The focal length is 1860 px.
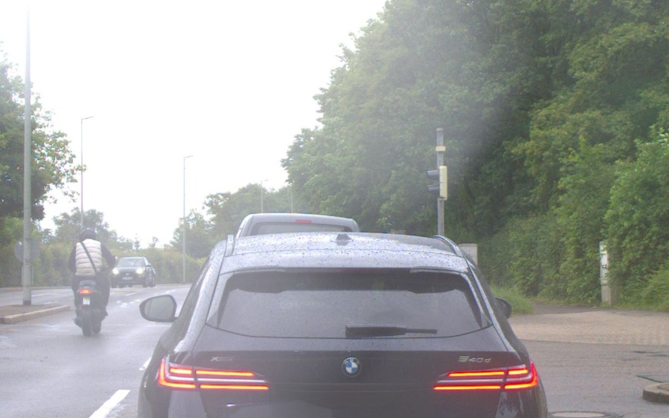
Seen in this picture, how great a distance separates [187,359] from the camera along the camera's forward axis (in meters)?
7.54

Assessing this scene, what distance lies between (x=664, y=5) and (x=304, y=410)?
4063 cm

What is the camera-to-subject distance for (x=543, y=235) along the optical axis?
162ft

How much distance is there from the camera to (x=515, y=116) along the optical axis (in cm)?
5670

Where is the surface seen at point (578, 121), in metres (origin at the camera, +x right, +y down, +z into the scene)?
(6.35, -2.27, 48.72)

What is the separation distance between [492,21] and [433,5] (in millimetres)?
3876

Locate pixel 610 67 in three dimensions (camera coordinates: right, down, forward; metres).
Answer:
(7.05, -3.61, 47.89)

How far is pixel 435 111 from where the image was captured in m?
53.2

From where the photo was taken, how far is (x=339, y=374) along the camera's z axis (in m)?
7.56

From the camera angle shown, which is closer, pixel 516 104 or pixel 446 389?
pixel 446 389

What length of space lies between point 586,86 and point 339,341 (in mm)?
44883

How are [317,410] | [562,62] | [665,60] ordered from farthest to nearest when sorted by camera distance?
[562,62]
[665,60]
[317,410]

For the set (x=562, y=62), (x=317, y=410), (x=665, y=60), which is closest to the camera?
(x=317, y=410)

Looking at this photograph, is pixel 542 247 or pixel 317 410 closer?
pixel 317 410

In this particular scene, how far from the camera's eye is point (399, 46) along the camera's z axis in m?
60.8

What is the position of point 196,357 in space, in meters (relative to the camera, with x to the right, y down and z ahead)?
(-0.56, 0.60, 7.52)

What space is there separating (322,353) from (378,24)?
65.3 metres

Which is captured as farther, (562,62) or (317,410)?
(562,62)

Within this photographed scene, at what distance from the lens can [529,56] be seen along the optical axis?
173ft

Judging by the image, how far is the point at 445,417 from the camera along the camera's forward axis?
7570 mm

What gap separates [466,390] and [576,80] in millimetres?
45203

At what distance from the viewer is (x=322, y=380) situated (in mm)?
7556

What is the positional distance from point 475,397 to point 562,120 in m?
40.5
